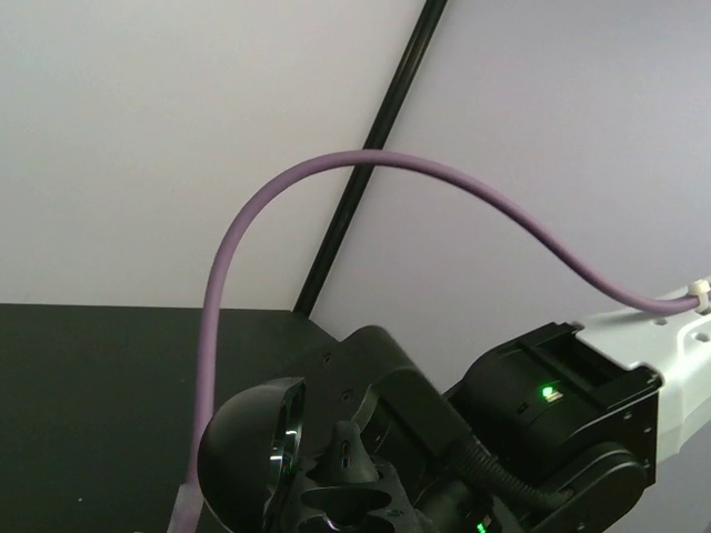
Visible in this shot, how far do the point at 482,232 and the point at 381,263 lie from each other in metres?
0.211

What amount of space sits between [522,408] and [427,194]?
28.65 inches

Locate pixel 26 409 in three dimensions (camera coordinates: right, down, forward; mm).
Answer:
(-314, 136, 447)

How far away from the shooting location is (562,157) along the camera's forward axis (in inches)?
30.45

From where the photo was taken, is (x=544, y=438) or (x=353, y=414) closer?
(x=353, y=414)

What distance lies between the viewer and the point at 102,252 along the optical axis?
672mm

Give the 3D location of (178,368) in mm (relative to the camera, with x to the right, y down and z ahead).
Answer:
(-233, 133, 625)

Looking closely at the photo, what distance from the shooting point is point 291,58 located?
75.4 centimetres

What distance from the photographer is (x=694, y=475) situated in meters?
0.643

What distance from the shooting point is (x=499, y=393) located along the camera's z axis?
223 millimetres

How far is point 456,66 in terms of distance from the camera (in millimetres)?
891

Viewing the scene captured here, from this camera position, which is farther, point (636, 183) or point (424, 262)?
point (424, 262)

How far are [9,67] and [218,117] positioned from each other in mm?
264

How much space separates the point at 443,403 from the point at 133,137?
59.7cm

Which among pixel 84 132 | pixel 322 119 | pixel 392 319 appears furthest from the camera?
pixel 392 319

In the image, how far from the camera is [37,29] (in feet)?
1.674

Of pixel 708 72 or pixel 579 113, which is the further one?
pixel 579 113

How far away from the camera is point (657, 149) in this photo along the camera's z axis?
700 millimetres

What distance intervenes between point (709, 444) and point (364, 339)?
0.670 meters

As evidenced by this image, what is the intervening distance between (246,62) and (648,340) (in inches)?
25.68

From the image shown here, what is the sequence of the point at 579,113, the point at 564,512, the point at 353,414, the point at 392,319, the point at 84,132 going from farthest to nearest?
the point at 392,319, the point at 579,113, the point at 84,132, the point at 564,512, the point at 353,414

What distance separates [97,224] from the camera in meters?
0.650

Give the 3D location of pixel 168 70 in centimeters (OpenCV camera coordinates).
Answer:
(-24.6, -25.7, 62.7)
